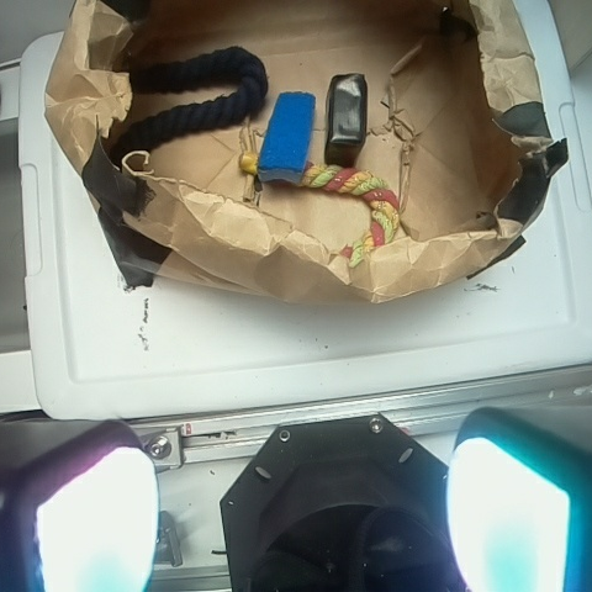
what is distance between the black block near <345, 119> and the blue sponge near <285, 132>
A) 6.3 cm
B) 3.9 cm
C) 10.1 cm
B) 3.9 cm
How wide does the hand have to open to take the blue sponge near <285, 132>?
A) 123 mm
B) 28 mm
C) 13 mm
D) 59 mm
B) 28 mm
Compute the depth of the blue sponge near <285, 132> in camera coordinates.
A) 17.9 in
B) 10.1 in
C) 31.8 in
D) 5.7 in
B) 10.1 in
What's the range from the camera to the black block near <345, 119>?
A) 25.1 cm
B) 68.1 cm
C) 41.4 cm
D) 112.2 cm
A) 25.1 cm
